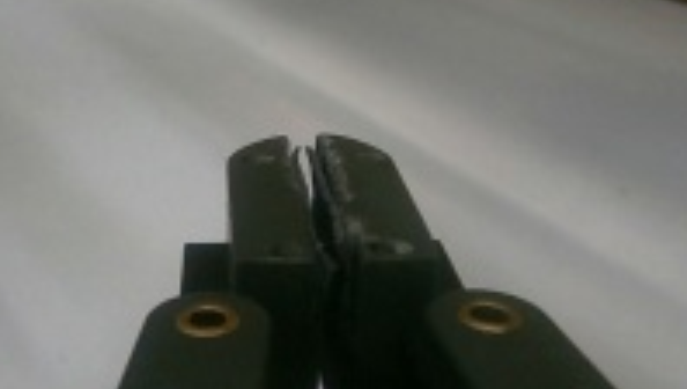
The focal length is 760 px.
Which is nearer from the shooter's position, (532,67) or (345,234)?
(345,234)

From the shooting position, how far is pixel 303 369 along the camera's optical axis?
8.2 centimetres

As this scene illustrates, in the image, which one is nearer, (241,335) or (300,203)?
(241,335)

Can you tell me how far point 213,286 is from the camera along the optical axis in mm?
90

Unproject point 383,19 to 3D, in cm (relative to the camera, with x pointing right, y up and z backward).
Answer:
(1.3, 6.1, -27.1)

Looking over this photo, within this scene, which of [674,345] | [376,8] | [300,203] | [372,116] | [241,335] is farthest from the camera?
[376,8]

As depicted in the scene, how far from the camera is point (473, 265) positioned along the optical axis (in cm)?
18.9

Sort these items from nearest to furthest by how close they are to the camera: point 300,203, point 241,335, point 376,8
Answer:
point 241,335, point 300,203, point 376,8

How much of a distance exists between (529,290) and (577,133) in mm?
57

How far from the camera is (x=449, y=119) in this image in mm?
228

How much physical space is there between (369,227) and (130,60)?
0.674 feet

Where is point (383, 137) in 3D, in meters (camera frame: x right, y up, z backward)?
(0.011, 0.017, -0.226)

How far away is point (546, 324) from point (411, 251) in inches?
0.62

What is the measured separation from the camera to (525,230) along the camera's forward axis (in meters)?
0.195

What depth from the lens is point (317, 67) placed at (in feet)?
0.833

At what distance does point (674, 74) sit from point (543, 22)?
0.150 ft

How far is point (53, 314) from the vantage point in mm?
189

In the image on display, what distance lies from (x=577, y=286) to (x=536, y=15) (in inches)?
4.46

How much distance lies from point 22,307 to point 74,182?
0.048m

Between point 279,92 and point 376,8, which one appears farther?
point 376,8

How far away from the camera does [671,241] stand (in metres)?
0.189

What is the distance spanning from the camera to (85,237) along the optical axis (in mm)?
208

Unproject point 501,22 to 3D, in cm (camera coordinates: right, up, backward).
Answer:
(5.1, 5.7, -26.1)
